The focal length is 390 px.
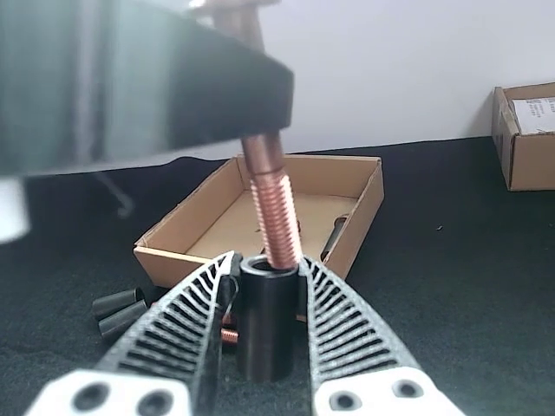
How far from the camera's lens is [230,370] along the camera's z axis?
0.837 ft

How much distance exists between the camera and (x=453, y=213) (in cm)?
32.7

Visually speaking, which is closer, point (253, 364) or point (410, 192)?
point (253, 364)

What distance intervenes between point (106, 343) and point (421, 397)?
10.89 inches

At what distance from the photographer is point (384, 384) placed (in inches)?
3.07

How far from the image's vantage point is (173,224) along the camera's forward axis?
340mm

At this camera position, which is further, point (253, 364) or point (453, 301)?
point (453, 301)

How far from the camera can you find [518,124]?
34.8cm

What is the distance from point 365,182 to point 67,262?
0.309 metres

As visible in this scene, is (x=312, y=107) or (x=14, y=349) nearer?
(x=14, y=349)

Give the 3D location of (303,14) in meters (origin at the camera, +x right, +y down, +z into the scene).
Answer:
(0.029, -0.189, 0.398)

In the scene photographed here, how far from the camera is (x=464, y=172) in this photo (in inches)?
14.76

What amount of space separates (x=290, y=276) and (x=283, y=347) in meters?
0.023

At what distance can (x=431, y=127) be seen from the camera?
429mm

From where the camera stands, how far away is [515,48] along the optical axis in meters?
0.363

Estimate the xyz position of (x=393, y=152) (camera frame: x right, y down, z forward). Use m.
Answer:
(0.134, -0.056, 0.444)

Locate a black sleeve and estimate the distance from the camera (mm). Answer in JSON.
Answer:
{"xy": [264, 323], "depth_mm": 119}

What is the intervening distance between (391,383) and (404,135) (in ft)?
1.314
